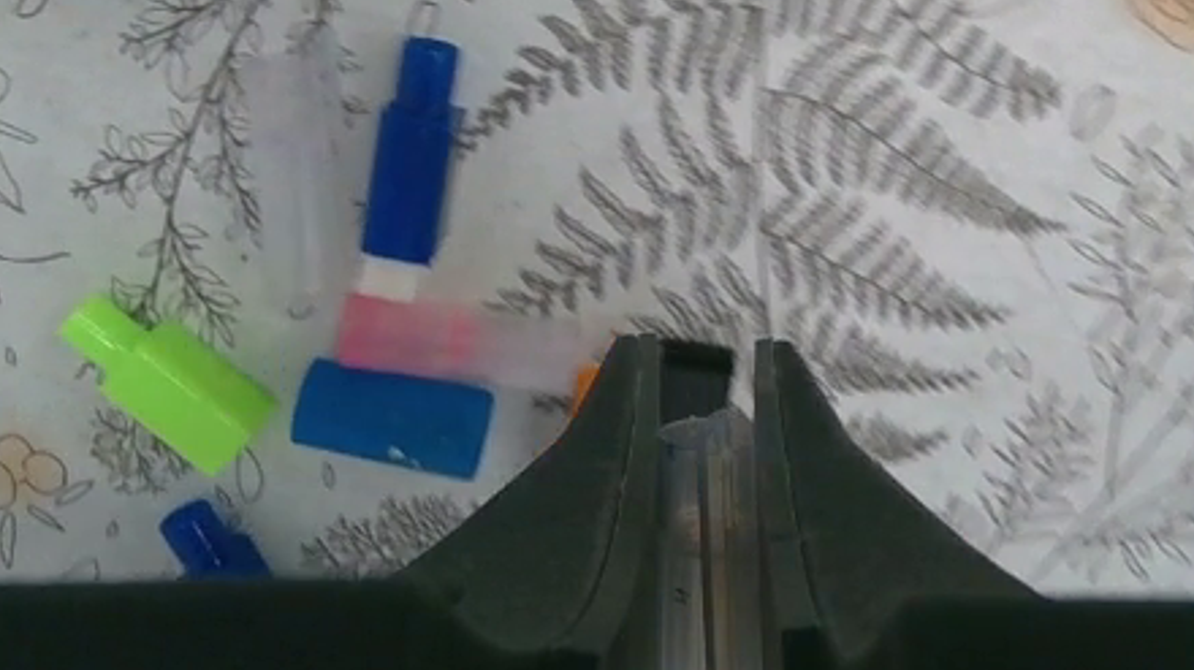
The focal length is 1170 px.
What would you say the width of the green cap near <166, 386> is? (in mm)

15 mm

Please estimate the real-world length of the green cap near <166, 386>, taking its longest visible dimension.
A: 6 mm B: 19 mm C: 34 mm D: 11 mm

C: 34 mm

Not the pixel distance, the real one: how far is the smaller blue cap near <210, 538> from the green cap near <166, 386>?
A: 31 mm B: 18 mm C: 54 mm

A: 31 mm

